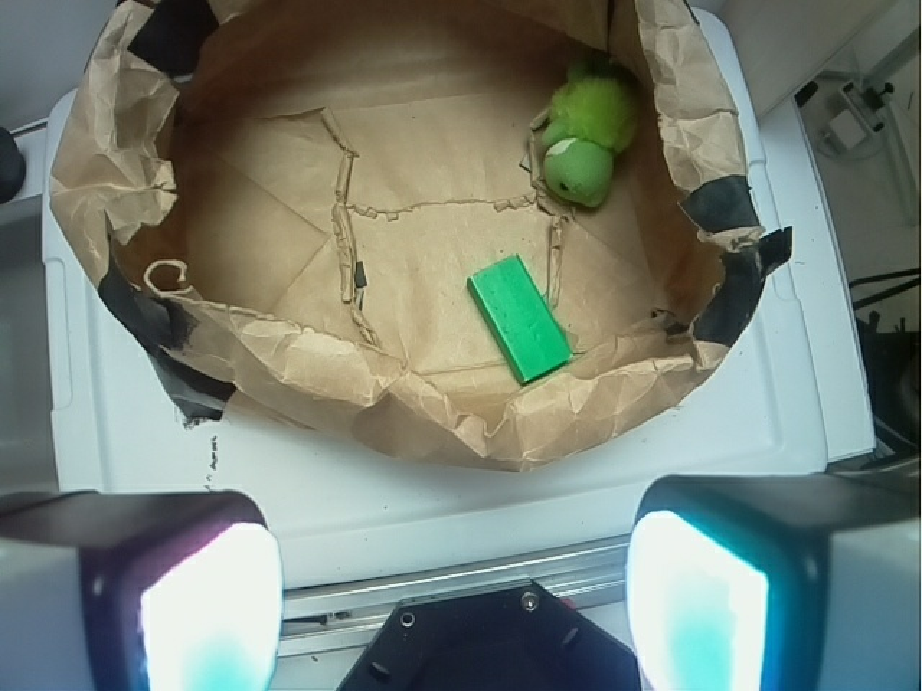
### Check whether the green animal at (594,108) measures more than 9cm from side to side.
no

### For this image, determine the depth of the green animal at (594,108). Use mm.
223

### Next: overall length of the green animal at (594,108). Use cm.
6.5

